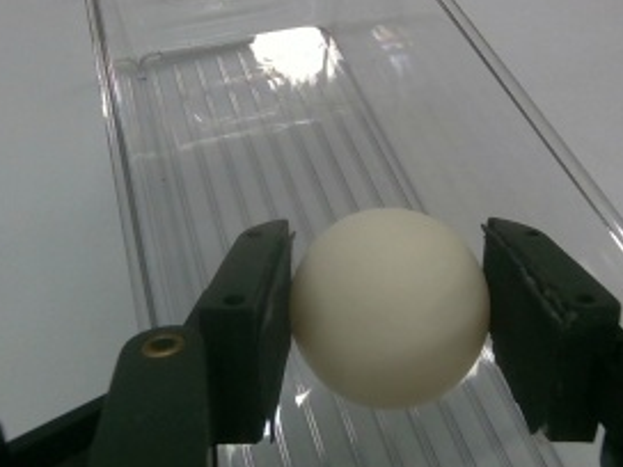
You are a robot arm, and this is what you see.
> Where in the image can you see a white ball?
(388,305)
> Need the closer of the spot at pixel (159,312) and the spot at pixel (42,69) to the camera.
spot at pixel (159,312)
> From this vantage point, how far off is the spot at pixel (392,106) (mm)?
214
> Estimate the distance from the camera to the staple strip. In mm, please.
staple strip not found
